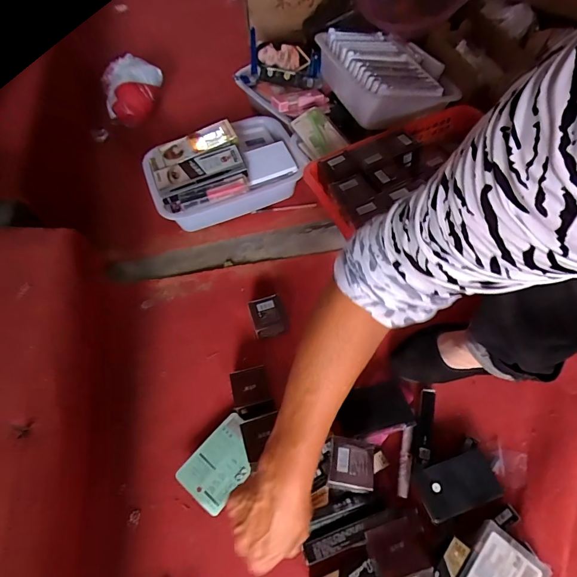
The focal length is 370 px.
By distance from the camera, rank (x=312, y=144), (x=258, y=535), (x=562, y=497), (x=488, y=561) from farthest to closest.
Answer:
(x=312, y=144)
(x=562, y=497)
(x=488, y=561)
(x=258, y=535)

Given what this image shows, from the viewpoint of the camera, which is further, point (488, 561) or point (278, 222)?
point (278, 222)

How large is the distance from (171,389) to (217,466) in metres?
0.143

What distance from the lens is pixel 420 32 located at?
78.3 centimetres

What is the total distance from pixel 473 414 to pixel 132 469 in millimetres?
481

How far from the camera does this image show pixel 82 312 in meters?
0.546

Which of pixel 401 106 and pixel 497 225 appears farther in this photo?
pixel 401 106

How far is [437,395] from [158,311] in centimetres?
46.2

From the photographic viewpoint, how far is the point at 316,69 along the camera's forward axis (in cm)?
82.1

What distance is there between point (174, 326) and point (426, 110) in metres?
0.579

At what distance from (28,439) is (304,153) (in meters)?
0.616

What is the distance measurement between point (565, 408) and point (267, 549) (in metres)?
0.454

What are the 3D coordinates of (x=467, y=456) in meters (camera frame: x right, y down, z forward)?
(0.229, 0.215, 0.477)

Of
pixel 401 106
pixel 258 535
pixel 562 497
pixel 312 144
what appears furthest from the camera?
pixel 312 144

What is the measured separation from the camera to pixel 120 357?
1.909 feet

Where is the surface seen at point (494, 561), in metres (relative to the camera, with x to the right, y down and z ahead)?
(0.224, 0.297, 0.407)

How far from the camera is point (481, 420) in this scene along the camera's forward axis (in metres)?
0.528

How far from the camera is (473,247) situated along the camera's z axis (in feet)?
0.716

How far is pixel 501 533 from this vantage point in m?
0.422

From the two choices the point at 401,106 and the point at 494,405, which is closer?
the point at 494,405

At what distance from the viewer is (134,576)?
44.8 cm

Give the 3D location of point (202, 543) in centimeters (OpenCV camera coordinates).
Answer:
(-10.6, 31.5, 46.1)

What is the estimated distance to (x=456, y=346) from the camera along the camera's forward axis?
0.528 meters
